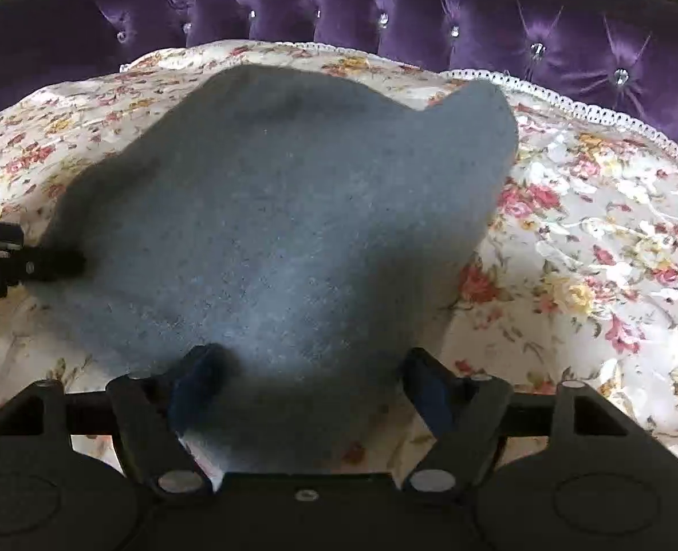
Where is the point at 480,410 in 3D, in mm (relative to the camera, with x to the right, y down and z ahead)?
(28, 26, 78)

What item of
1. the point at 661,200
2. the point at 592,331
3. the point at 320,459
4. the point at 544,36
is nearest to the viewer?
the point at 320,459

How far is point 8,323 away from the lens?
172 mm

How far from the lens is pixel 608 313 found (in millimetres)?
173

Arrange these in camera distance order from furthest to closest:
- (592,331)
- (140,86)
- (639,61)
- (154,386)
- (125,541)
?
(140,86) > (639,61) > (592,331) > (154,386) > (125,541)

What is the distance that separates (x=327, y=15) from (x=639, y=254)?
17.40 inches

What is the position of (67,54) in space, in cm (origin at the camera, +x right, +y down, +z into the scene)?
(-37.4, -30.8, 44.8)

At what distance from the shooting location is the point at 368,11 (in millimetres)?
439

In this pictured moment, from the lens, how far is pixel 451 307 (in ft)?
0.585

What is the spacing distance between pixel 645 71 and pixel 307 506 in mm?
458

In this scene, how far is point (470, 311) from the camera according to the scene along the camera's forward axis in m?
0.179

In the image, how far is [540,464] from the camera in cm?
5.8

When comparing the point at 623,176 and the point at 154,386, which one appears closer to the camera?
the point at 154,386

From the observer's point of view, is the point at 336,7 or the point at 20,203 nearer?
the point at 20,203

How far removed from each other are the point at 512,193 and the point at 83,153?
31.2cm

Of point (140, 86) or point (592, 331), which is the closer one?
point (592, 331)

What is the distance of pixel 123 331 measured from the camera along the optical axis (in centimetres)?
14.7

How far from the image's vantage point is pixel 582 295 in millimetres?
182

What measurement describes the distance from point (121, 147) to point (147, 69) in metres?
0.262

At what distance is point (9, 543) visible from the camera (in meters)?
0.035

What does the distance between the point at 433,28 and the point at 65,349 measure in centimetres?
46.1

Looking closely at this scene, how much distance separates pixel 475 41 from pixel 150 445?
1.545 feet

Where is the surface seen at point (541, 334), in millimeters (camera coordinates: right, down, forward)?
(87, 26, 168)
